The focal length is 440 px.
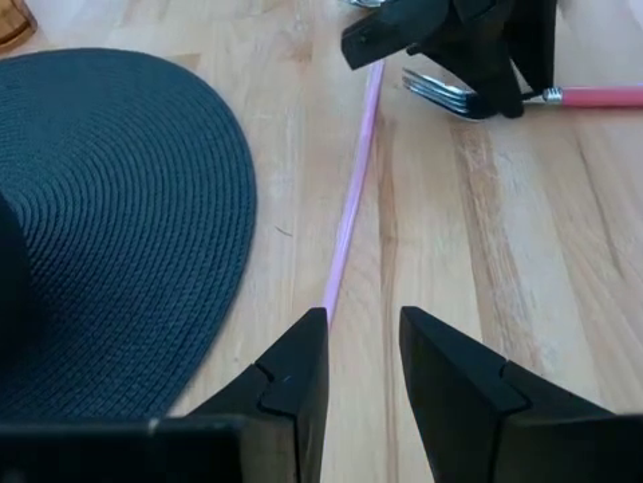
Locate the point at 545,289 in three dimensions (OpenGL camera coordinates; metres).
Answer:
(0.113, -0.024, -0.218)

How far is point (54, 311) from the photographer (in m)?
0.241

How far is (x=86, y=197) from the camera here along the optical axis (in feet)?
0.930

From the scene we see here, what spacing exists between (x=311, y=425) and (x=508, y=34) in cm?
28.7

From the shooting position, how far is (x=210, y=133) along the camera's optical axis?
30.1 cm

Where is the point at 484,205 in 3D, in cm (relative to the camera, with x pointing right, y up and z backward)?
(9.3, 2.0, -24.8)

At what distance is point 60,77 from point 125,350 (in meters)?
0.259

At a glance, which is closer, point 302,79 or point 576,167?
point 576,167

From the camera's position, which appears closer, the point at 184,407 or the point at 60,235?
the point at 184,407

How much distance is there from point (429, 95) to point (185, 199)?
176mm

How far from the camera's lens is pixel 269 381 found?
0.068 m

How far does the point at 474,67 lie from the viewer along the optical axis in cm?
25.9

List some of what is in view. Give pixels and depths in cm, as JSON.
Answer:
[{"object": "thin pink stick", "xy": [348, 213], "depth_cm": 25.6}]

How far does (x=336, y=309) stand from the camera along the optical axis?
22.6 cm

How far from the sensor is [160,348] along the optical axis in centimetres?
22.3

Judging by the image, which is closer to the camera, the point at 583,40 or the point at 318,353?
the point at 318,353

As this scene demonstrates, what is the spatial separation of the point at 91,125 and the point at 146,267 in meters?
0.141

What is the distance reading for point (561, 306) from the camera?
213 millimetres
